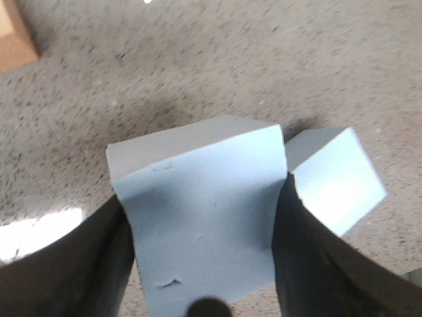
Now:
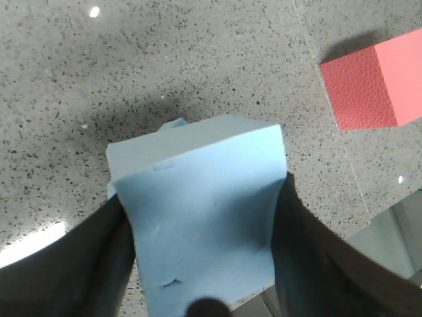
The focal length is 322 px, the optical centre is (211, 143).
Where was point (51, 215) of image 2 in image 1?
hidden
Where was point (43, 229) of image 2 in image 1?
hidden
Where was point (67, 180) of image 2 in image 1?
hidden
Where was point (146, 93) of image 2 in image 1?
[296, 102]
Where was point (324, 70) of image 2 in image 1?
out of view
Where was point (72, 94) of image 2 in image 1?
[244, 90]
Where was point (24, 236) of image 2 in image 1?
hidden
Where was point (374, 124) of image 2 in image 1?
out of view
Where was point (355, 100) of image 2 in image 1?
out of view
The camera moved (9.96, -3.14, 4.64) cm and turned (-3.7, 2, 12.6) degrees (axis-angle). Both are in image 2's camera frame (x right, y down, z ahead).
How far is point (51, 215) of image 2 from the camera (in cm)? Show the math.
In image 1: hidden, so can't triangulate
Estimated depth: about 21.5 cm
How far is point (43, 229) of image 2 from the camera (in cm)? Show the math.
In image 1: hidden, so can't triangulate
Estimated depth: about 21.4 cm
